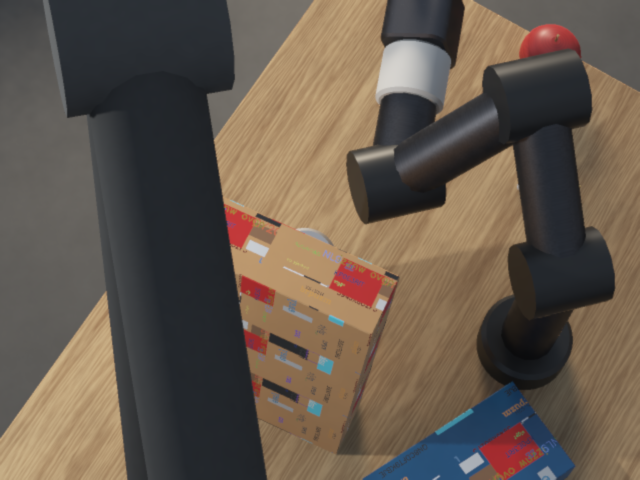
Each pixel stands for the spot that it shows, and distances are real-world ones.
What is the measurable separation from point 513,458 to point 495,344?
0.11 meters

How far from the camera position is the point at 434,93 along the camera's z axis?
1.50 m

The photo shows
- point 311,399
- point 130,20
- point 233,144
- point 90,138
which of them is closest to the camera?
point 130,20

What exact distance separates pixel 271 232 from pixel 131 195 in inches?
19.57

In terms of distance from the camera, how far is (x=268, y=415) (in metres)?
1.54

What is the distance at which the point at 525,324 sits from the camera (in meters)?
1.50

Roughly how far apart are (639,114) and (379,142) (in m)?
0.35

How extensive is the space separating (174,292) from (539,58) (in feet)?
2.12

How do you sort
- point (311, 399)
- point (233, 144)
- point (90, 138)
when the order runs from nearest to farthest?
point (90, 138) < point (311, 399) < point (233, 144)

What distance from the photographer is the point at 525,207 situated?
55.92 inches

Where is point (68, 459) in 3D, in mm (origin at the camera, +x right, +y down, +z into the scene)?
(-220, 192, 1531)

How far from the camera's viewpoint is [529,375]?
1.56 m

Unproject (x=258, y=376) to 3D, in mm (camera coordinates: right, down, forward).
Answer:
(-51, 114, 1464)

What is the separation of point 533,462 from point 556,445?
26 mm

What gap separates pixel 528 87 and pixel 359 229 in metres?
0.32

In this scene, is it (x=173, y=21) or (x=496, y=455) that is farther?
(x=496, y=455)

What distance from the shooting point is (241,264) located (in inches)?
51.01

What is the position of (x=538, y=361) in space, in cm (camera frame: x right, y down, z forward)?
(19.5, 10.8, 156.6)

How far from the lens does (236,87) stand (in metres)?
2.46

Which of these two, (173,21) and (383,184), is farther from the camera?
(383,184)

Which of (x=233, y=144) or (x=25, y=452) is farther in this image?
(x=233, y=144)

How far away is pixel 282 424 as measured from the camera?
1.54 meters

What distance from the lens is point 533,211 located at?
141.3 centimetres
